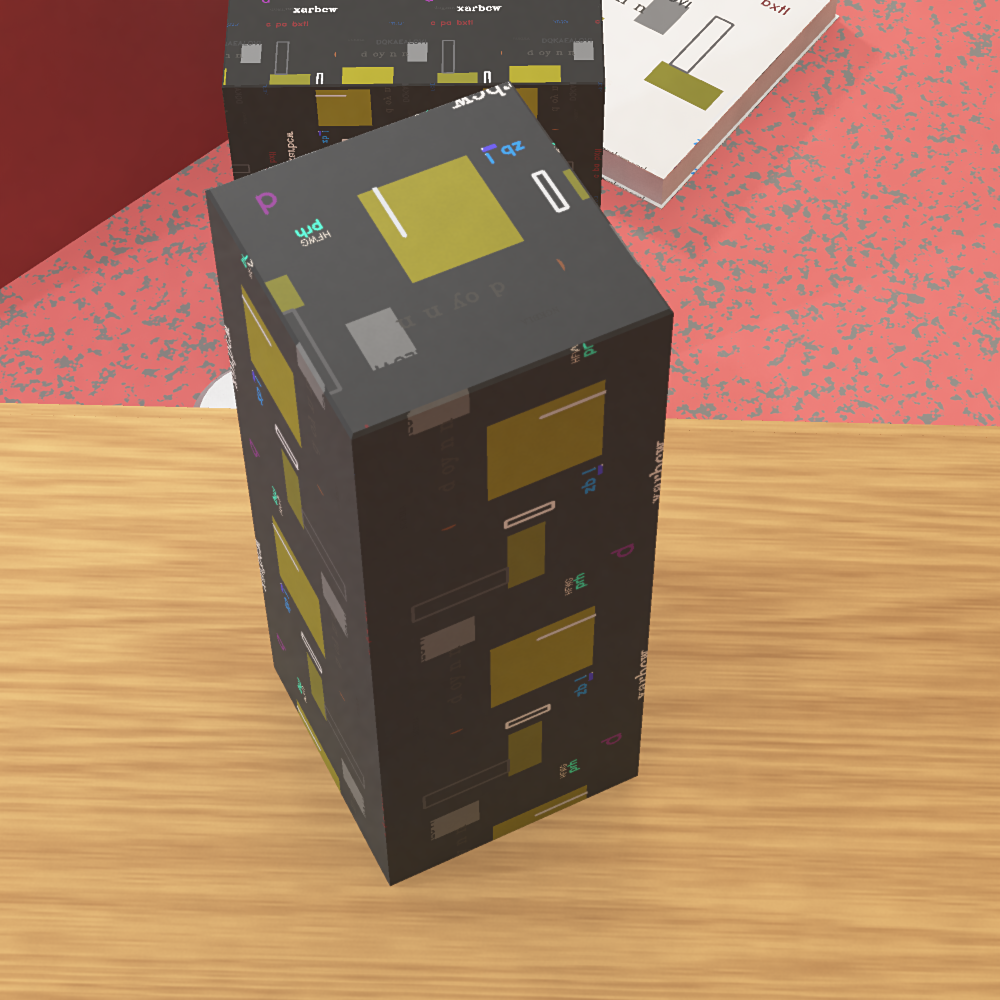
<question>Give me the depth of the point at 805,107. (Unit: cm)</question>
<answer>135.2 cm</answer>
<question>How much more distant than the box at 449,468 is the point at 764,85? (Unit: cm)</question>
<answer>84.7 cm</answer>
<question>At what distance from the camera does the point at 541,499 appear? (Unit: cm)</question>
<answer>52.9 cm</answer>
